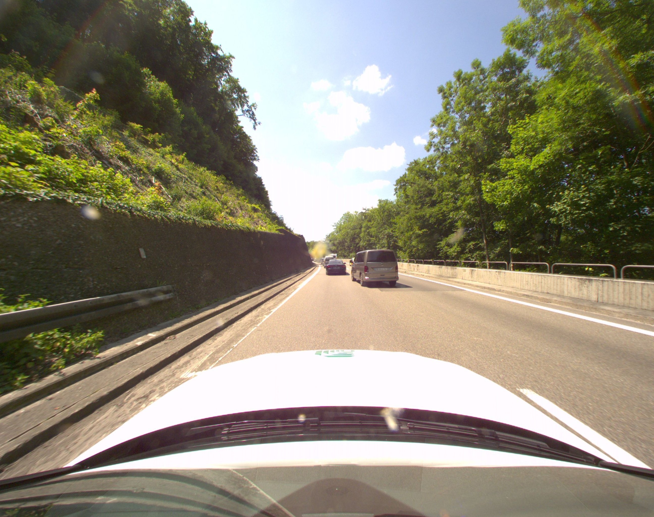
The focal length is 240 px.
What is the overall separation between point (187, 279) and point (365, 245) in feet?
221

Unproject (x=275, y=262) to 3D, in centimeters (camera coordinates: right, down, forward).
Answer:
(-389, 39, 1694)

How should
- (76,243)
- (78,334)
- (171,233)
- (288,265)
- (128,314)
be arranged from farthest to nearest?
1. (288,265)
2. (171,233)
3. (128,314)
4. (76,243)
5. (78,334)

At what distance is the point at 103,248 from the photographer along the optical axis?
4414mm

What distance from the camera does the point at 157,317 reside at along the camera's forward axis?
16.8 ft

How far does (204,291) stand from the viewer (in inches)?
280

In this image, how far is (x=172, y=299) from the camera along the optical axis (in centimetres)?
575

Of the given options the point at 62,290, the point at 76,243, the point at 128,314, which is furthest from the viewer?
the point at 128,314

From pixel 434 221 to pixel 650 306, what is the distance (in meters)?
25.9

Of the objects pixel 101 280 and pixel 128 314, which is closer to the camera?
pixel 101 280

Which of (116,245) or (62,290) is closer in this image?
(62,290)

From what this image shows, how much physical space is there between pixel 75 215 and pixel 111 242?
66 cm

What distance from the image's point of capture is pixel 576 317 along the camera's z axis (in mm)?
5992

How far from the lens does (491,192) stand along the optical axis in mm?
13592

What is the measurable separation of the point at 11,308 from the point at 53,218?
1.96m

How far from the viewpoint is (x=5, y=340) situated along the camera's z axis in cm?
270

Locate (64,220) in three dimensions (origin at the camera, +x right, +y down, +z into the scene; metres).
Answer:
(-4.48, -0.60, 4.10)

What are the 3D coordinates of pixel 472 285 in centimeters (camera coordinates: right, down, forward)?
(716, 143, 1246)

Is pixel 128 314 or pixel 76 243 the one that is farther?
pixel 128 314

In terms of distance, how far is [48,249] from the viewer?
3871 mm

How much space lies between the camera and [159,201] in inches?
386

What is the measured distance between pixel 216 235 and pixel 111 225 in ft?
14.6

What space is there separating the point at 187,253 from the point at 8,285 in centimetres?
340
